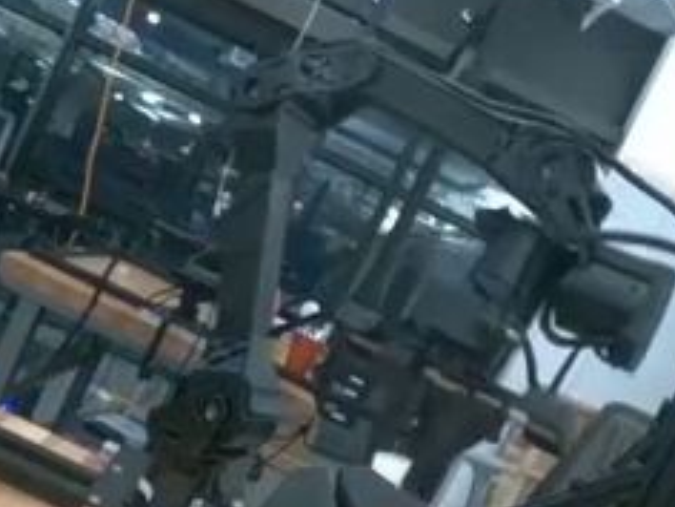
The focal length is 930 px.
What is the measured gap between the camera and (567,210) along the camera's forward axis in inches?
26.40

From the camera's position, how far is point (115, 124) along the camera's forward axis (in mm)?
4247

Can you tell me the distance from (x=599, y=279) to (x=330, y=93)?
26.0 cm

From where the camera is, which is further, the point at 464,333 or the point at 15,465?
the point at 15,465

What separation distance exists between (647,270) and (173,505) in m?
0.41

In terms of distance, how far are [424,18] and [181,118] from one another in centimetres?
121.6

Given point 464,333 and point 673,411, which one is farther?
point 673,411

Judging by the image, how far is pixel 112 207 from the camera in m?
4.12

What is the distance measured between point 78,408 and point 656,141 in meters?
2.77

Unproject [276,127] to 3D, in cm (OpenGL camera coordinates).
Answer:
(-5.2, 10.2, -77.3)

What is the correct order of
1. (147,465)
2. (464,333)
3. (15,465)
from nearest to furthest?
1. (464,333)
2. (15,465)
3. (147,465)

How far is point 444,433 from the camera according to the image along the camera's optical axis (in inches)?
25.82

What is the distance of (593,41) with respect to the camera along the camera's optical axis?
4.46m

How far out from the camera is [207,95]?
4.34m

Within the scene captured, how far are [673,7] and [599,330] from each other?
3935mm

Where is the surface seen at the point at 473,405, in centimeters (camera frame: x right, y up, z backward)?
(9.2, -10.5, -64.0)

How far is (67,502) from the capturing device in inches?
29.03

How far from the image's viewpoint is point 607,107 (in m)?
4.43

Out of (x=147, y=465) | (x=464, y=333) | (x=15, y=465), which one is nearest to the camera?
(x=464, y=333)

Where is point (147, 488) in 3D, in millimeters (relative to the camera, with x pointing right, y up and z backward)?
(-160, -197, -754)

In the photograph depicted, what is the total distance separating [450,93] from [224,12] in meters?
3.82

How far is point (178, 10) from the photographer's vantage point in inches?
171.28
